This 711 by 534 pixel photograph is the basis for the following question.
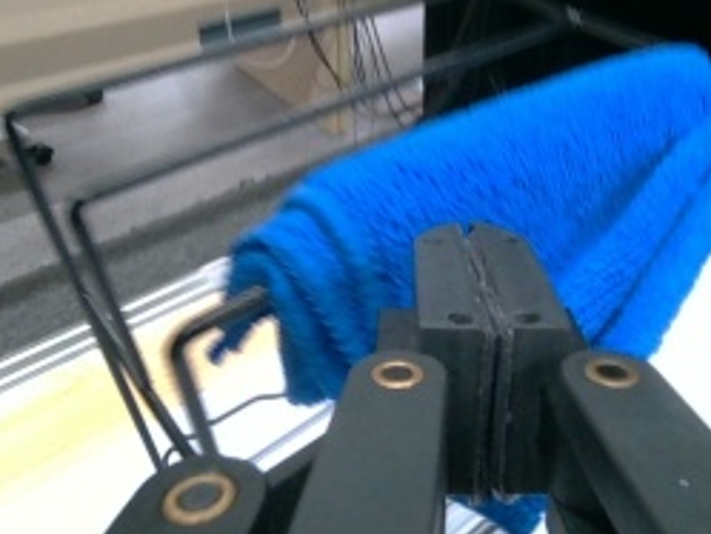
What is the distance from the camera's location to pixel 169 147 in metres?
1.76

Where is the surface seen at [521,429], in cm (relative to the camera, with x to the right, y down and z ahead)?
(2.2, 2.1, 8.0)

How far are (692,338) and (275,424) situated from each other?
12.44 inches

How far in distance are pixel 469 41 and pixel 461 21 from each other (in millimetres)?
50

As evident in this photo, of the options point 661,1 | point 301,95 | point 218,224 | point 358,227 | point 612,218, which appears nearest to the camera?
point 358,227

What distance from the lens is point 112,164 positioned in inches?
66.57

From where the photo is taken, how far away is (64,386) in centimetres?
45.1

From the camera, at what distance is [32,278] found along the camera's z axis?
4.529 feet

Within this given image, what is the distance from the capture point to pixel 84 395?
44.5cm

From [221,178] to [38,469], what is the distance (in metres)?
1.31

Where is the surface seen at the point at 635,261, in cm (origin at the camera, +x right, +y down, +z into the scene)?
(6.6, -0.1, 14.1)

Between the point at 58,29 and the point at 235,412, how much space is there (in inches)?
43.84

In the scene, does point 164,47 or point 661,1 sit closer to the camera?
point 661,1

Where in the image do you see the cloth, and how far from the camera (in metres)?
(538, 198), 0.144 metres

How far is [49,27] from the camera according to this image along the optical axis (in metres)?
1.22

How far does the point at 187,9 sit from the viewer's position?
135.2 centimetres

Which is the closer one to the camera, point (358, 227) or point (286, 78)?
point (358, 227)

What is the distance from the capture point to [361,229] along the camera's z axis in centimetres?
12.8
